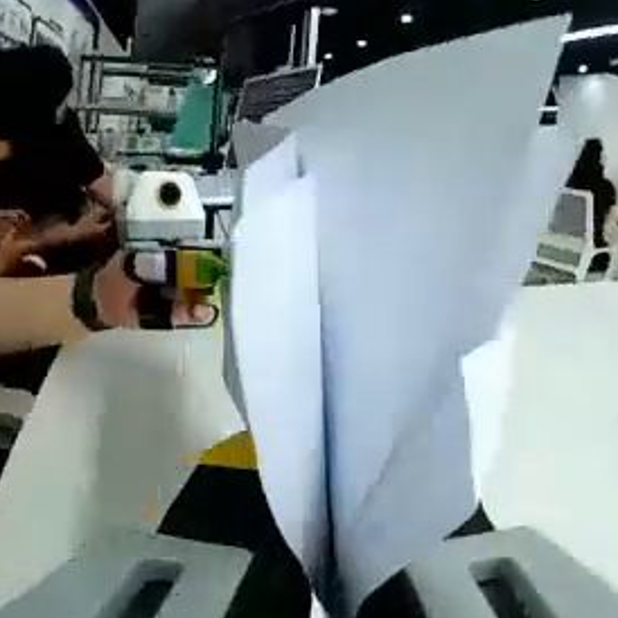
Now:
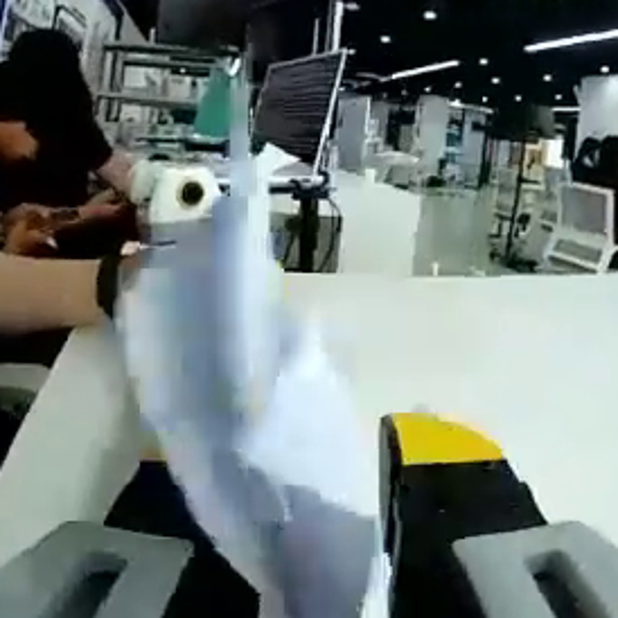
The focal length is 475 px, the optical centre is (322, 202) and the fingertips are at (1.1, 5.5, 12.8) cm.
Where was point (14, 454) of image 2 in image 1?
[8, 480]
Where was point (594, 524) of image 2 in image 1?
[546, 531]
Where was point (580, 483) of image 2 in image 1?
[552, 505]
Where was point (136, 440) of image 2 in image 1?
[127, 465]
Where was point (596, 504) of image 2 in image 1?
[566, 523]
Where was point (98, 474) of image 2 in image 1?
[88, 500]
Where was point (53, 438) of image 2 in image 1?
[43, 462]
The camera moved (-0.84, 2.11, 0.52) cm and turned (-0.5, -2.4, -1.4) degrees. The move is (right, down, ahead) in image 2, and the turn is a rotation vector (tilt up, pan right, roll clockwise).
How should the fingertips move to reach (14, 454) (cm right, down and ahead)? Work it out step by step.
Same point in image 1: (8, 480)
Lens distortion: too large to triangulate
Depth by eye ≈ 23.5 cm
Right of the camera ≈ -20.6 cm
Down from the camera ≈ 16.9 cm
From the fingertips = (right, down, depth) - fingertips = (-20.6, 16.9, 23.5) - (1.1, 5.5, 12.8) = (-21.7, 11.4, 10.7) cm
Between the fingers? no
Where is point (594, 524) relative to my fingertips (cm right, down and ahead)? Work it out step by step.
Same point in image 1: (546, 531)
Lens distortion: too large to triangulate
Depth by eye ≈ 21.7 cm
Right of the camera ≈ 17.7 cm
Down from the camera ≈ 20.9 cm
From the fingertips = (right, down, depth) - fingertips = (17.7, 20.9, 21.7) - (1.1, 5.5, 12.8) = (16.6, 15.4, 8.9) cm
Between the fingers? no
